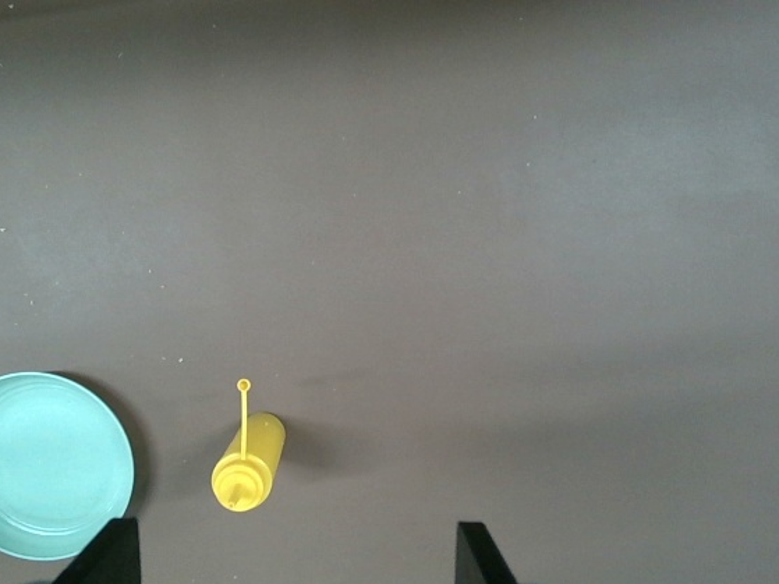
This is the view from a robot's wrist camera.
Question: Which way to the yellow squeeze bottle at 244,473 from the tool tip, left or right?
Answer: left

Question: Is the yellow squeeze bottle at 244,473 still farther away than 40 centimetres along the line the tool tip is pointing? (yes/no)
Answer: no

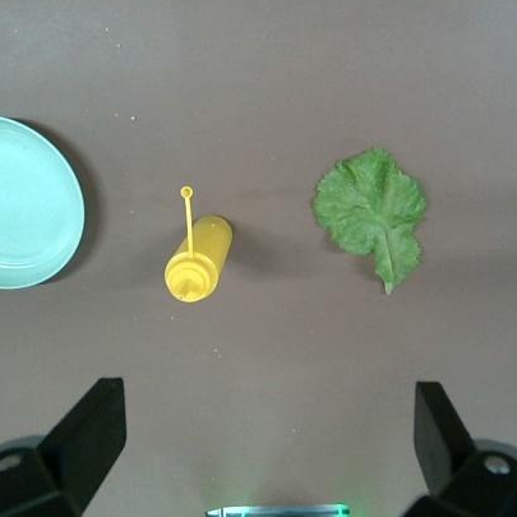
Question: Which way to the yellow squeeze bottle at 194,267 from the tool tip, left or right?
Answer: left

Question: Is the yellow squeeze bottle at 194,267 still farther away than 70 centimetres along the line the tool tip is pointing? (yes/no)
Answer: no

